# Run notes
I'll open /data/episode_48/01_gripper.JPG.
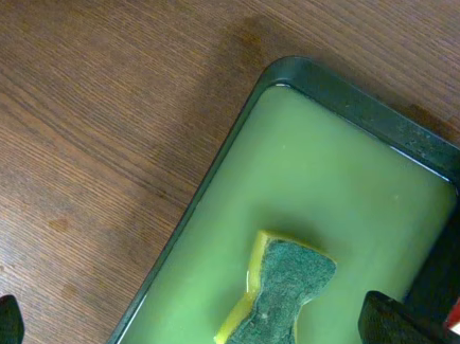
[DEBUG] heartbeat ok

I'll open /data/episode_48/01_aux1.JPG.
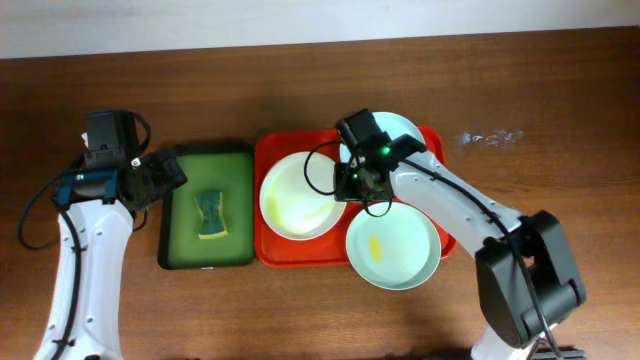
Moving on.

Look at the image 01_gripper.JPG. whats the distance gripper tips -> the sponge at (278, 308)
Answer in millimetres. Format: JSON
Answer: {"result_mm": 161}
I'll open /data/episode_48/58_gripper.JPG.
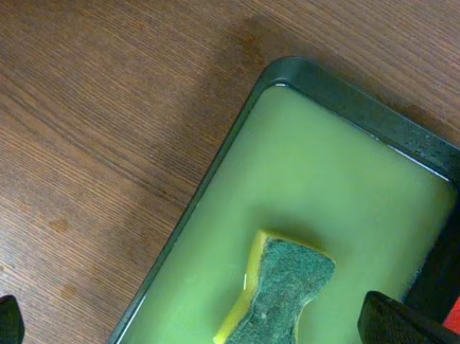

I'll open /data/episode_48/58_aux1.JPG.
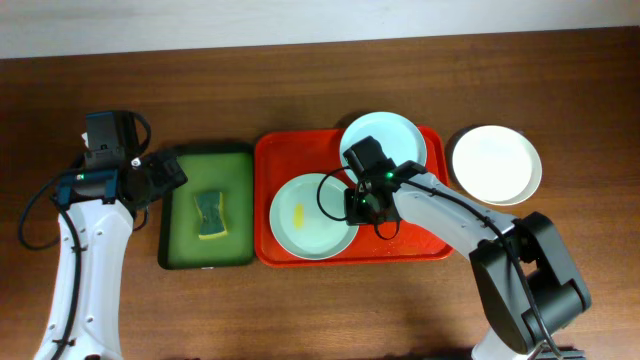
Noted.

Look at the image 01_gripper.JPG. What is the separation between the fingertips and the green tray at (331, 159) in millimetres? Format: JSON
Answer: {"result_mm": 205}
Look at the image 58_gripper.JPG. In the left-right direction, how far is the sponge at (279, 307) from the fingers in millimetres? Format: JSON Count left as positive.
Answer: {"left_mm": -60}
